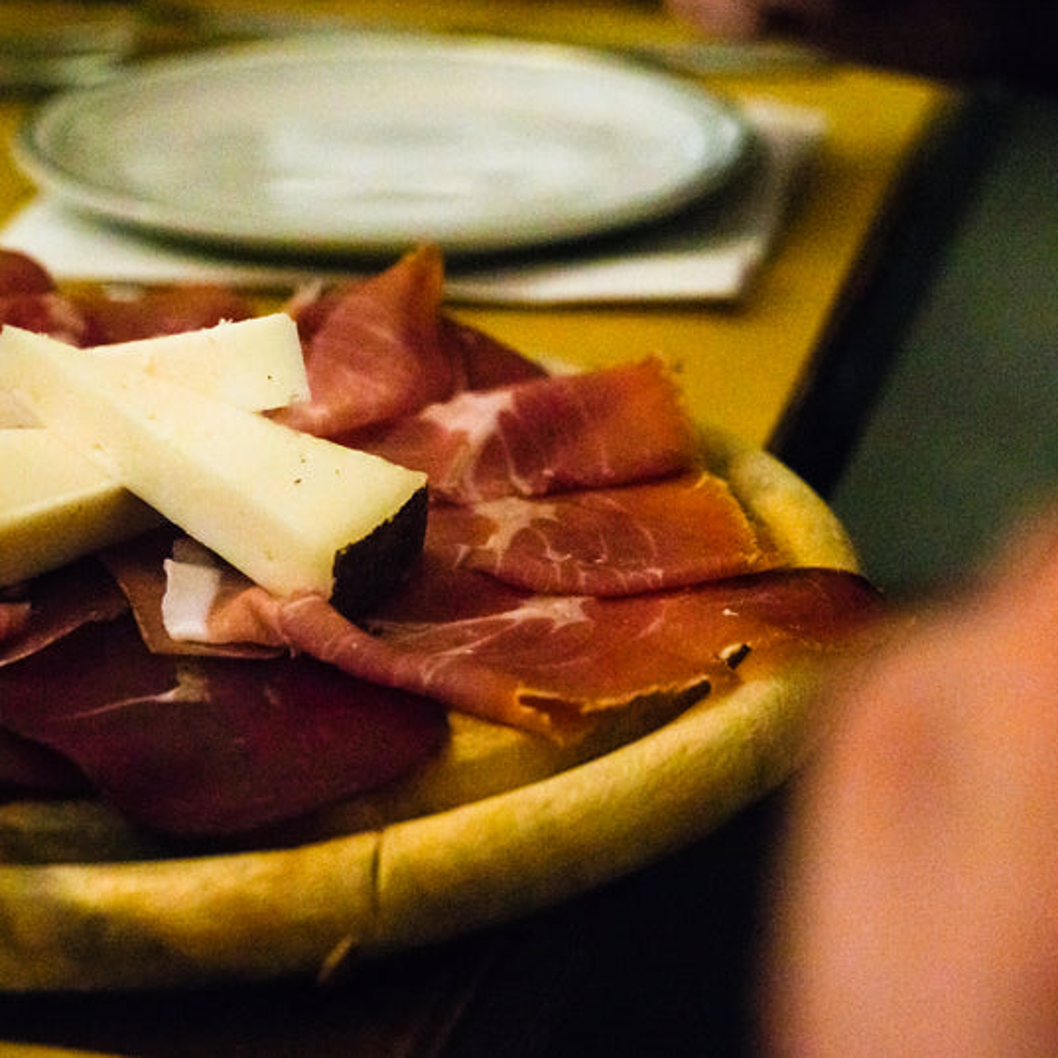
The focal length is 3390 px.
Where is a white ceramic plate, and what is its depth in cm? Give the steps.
Pixel: (387, 142)
Opposite edges: (16, 148), (749, 142)
Apparent span = sqrt((749 - 16)^2 + (148 - 142)^2) = 733 px
Physical span: about 23.6 cm
Distance from the camera = focal length * physical span / apparent span = 3390 * 23.6 / 733 = 109.1 cm
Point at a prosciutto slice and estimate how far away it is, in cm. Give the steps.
Pixel: (556, 639)
Opposite edges: (217, 633), (875, 615)
Apparent span = sqrt((875 - 217)^2 + (633 - 615)^2) = 658 px
Physical span: about 13.1 cm
Distance from the camera = focal length * physical span / apparent span = 3390 * 13.1 / 658 = 67.5 cm
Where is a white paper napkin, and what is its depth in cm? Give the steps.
Pixel: (538, 276)
Opposite edges: (0, 245), (781, 221)
Apparent span = sqrt((781 - 0)^2 + (245 - 221)^2) = 781 px
Physical span: about 23.0 cm
Distance from the camera = focal length * physical span / apparent span = 3390 * 23.0 / 781 = 99.8 cm
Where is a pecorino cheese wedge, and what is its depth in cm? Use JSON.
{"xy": [231, 473], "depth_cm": 67.7}
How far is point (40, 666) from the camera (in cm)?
66.3
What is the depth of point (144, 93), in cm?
113.5
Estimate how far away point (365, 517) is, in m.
0.670
